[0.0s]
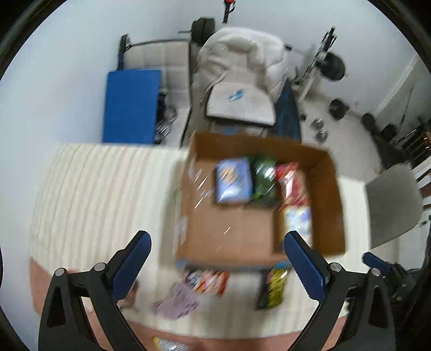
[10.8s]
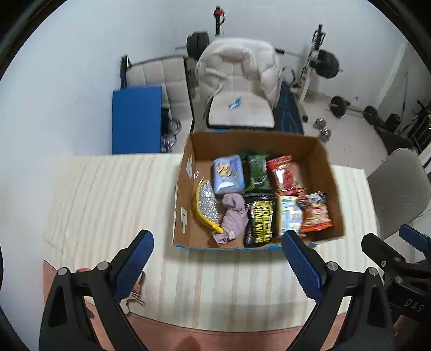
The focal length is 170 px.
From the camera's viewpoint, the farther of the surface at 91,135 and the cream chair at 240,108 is the cream chair at 240,108.
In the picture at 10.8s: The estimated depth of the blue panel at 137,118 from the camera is 75.2 centimetres.
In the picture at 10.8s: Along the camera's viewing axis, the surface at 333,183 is 29.9 centimetres out.
